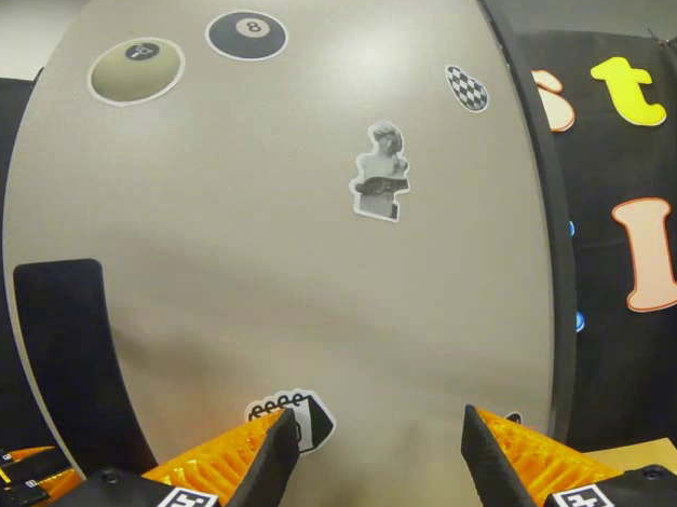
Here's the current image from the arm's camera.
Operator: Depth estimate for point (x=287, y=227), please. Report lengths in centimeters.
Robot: Approx. 15.1 centimeters
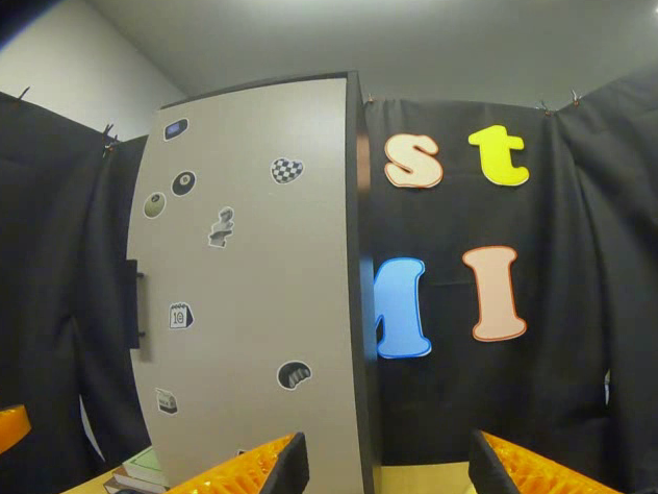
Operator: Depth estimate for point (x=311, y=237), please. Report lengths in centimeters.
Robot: Approx. 44.1 centimeters
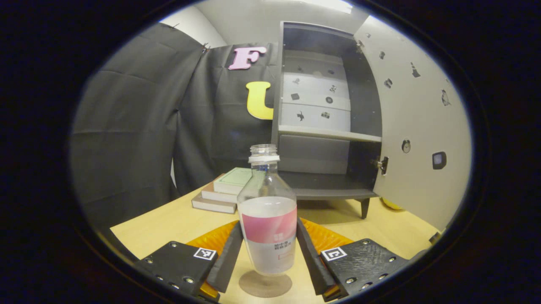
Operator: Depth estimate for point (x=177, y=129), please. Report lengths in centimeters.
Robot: Approx. 84.7 centimeters
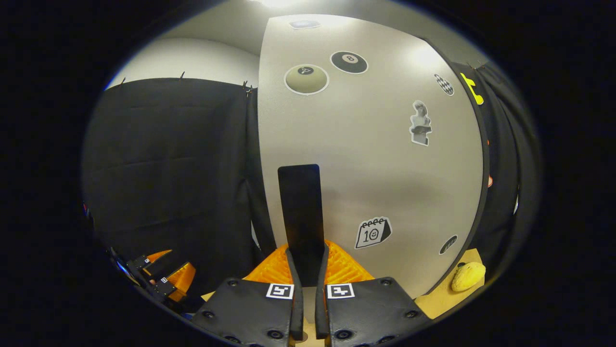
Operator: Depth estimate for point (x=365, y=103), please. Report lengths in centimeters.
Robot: Approx. 13.7 centimeters
